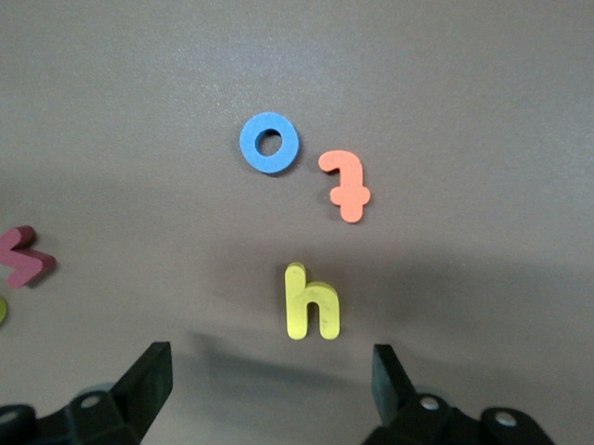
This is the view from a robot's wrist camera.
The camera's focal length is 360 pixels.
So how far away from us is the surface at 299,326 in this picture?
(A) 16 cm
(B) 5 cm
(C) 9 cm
A
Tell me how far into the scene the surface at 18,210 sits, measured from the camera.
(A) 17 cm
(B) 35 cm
A
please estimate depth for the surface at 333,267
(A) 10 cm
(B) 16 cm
B
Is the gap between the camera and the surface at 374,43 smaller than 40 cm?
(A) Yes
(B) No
A
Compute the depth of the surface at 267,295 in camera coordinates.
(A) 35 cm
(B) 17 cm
B
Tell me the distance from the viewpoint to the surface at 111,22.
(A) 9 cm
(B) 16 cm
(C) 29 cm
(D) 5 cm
B
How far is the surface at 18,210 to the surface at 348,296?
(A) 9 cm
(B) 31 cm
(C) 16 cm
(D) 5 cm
C
